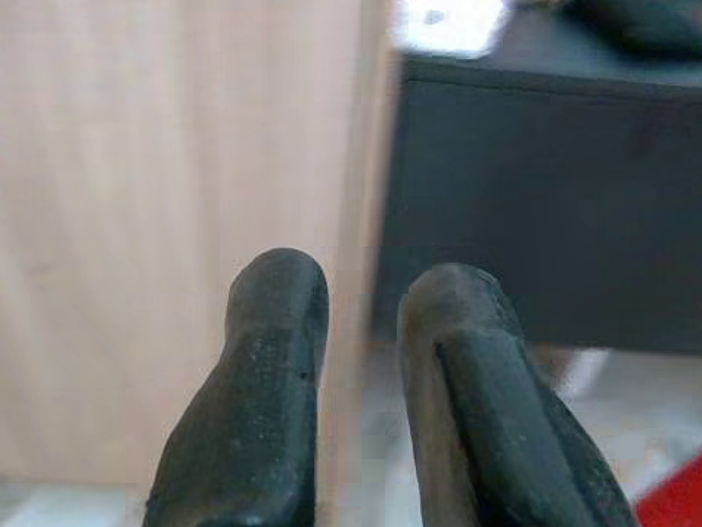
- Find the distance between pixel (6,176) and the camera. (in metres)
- 0.412 m
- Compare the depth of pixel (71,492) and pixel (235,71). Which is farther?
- pixel (71,492)
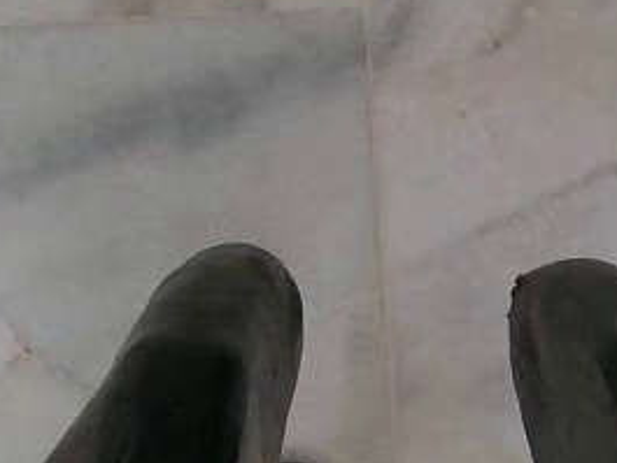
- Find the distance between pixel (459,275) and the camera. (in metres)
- 0.695 m
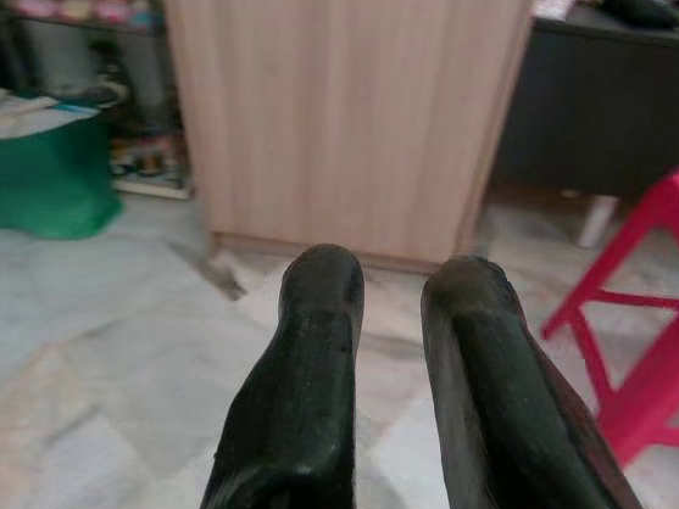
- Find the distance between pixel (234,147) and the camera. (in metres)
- 0.987 m
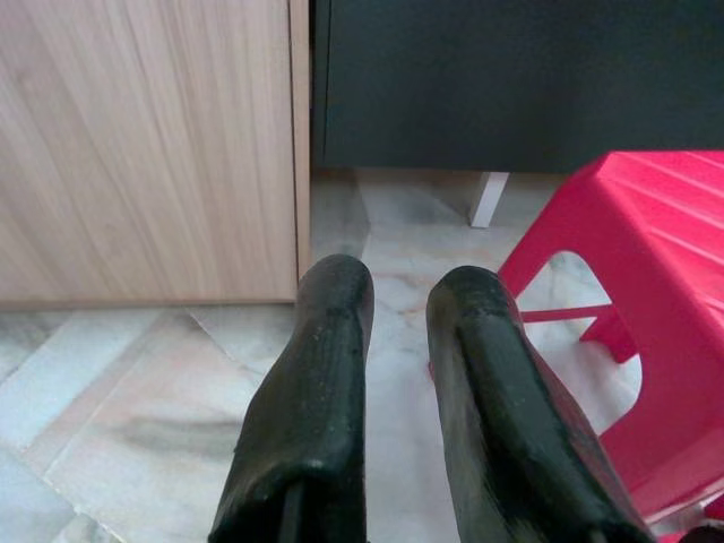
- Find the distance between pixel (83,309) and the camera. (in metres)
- 0.780 m
